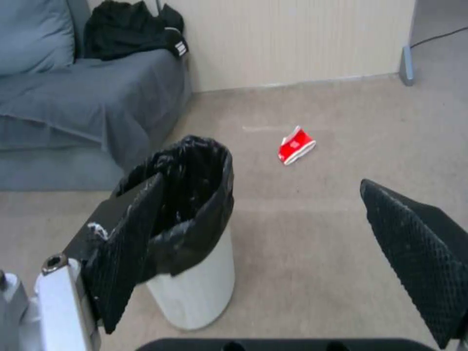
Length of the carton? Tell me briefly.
Around 14.6 centimetres, longest side.
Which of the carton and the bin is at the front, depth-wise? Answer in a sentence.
That's the bin.
